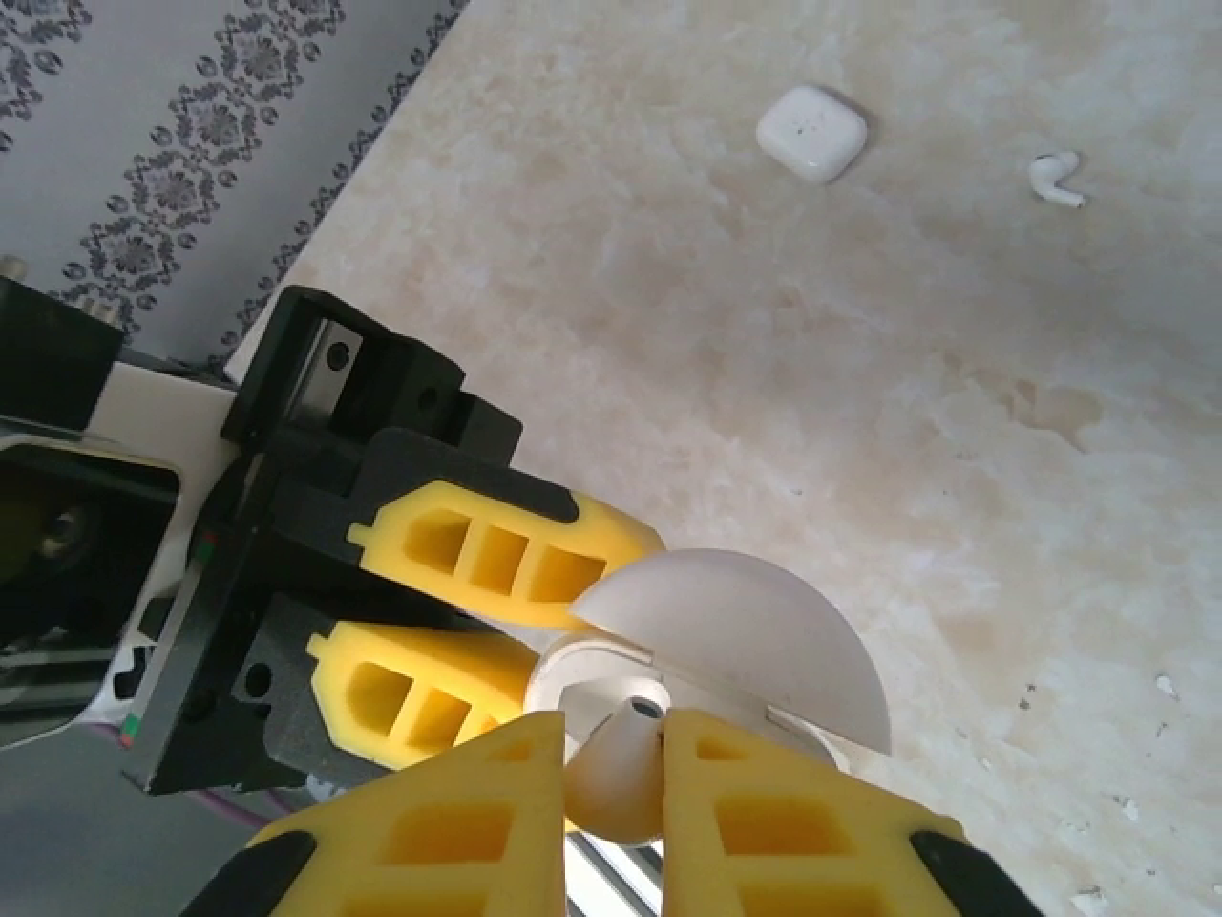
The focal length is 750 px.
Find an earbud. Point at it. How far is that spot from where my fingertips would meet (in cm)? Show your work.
Where the fingertips would meet: pixel (616, 750), depth ≈ 9.3 cm
Earbud: pixel (1051, 170), depth ≈ 37.6 cm
Ahead = object depth - fingertip depth = 37.6 - 9.3 = 28.3 cm
Right of the fingertips ≈ 22.2 cm
Down from the fingertips ≈ -18.5 cm
Distance = sqrt(ahead^2 + right^2 + down^2) = sqrt(28.3^2 + 22.2^2 + (-18.5)^2) = 40.4 cm
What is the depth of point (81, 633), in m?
0.125
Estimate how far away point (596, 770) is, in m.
0.085
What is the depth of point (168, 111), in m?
0.539
